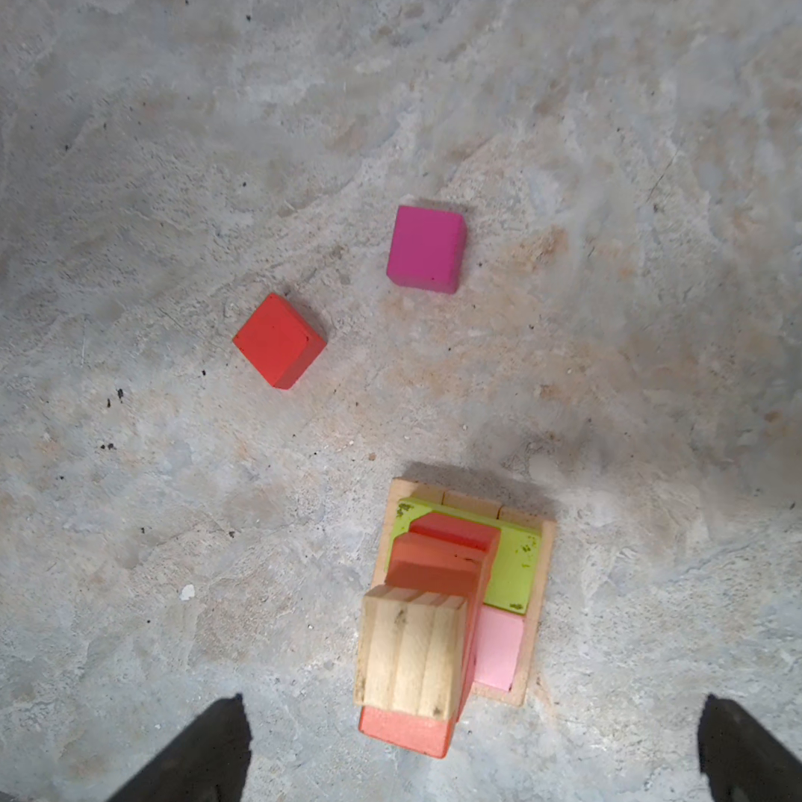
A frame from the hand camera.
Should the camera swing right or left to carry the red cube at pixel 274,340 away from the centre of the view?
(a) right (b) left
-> a
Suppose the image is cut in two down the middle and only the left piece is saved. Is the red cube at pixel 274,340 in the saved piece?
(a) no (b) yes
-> b
